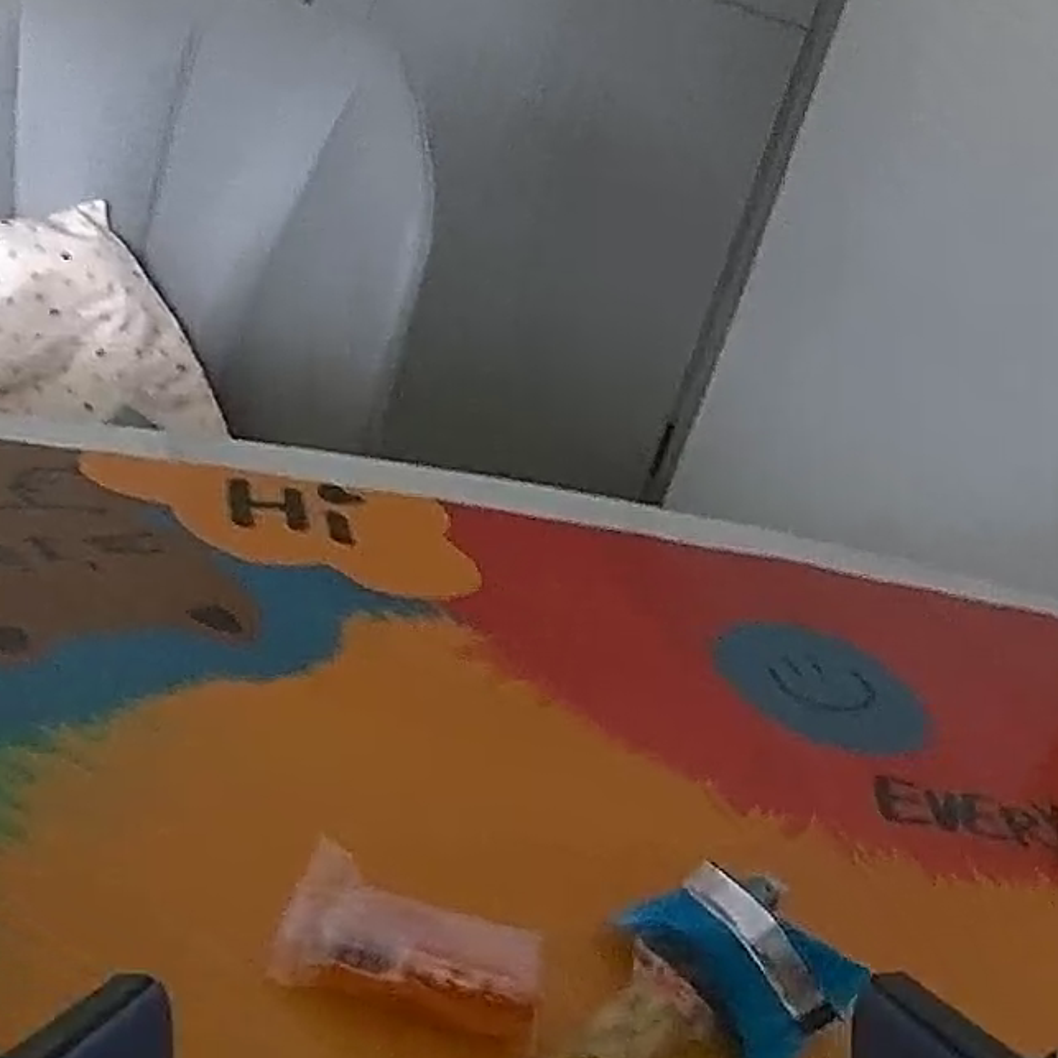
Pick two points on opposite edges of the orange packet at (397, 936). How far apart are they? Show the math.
True size ≈ 6.3 cm
Edges: (284, 906), (544, 977)
Apparent size = √((544 − 284)² + (977 − 906)²) = 270 px
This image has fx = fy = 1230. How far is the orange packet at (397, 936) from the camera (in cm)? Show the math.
Depth = focal length × true size ÷ apparent size = 1230 × 6.3 ÷ 270 = 28.7 cm
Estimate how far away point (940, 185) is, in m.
1.419
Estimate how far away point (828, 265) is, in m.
1.690
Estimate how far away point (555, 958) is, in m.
0.311
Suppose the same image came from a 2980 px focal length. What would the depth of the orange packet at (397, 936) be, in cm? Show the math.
Depth = focal length × true size ÷ apparent size = 2980 × 6.3 ÷ 270 = 69.5 cm
